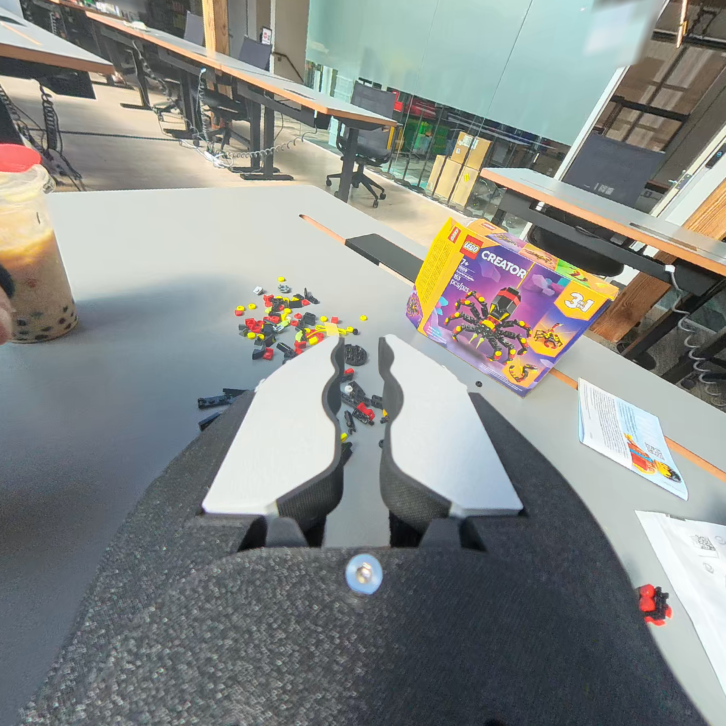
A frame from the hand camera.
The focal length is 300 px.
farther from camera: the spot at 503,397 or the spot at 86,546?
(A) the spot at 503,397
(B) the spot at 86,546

A

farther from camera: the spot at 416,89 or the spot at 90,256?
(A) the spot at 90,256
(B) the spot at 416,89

B

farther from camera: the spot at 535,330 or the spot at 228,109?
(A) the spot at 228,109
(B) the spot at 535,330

A

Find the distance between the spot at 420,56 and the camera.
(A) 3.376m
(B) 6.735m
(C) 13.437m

A

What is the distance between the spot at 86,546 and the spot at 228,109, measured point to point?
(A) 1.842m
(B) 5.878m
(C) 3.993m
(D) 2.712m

C

